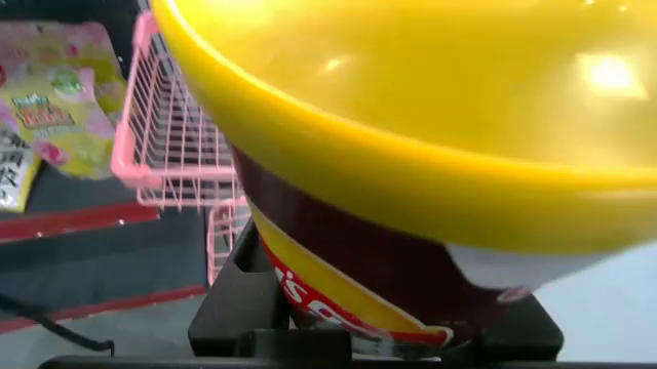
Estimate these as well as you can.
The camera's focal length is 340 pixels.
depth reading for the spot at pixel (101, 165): 57.9 centimeters
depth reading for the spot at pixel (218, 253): 94.1 centimeters
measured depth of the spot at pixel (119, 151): 38.9 centimeters
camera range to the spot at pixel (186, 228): 95.9 centimeters
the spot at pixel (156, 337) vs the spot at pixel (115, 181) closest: The spot at pixel (115, 181)
